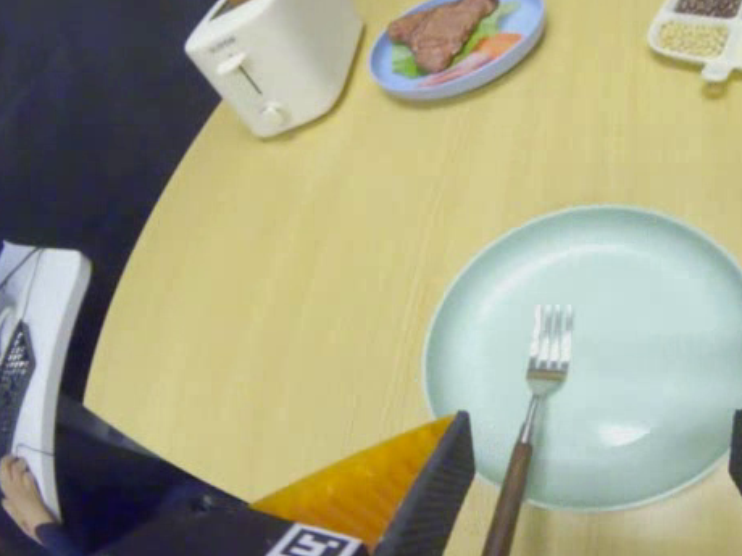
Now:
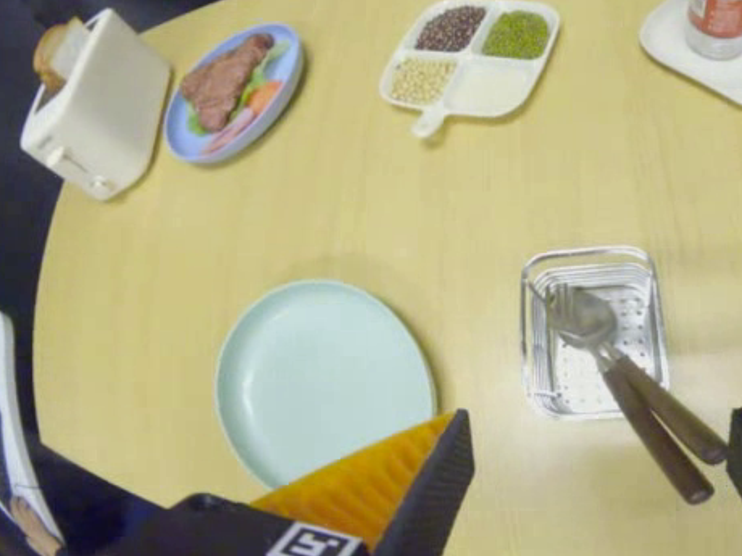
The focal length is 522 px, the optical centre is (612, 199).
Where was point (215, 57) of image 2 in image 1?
[432, 6]
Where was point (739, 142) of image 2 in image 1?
out of view
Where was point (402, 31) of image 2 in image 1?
out of view
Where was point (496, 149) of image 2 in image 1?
out of view
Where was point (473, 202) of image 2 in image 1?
out of view
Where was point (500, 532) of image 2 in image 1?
out of view
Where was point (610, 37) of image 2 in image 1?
out of view
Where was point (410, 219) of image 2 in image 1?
[704, 161]
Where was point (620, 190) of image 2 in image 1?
out of view
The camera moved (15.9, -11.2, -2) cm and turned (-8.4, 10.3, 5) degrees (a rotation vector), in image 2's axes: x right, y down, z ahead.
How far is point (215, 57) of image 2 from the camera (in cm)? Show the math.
In image 1: (432, 6)
Lens distortion: too large to triangulate
Depth by eye ≈ 48.4 cm
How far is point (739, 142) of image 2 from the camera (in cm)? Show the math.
In image 1: out of view, so can't triangulate
Depth by eye ≈ 41.7 cm
